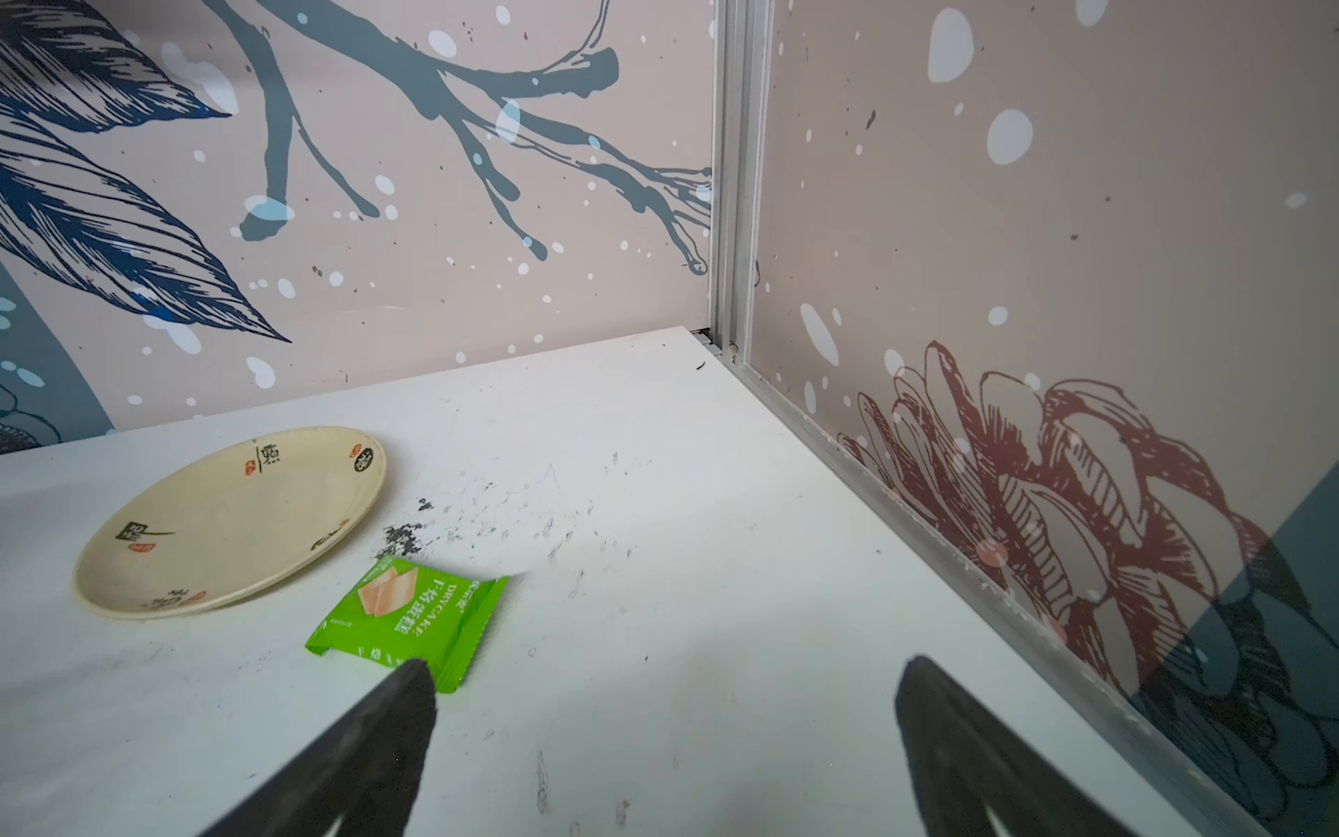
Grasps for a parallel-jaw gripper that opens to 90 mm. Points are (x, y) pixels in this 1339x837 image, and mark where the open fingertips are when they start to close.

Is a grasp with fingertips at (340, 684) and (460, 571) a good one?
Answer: Yes

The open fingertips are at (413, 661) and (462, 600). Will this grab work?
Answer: No

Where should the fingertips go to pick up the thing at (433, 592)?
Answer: [[367, 688], [454, 568]]

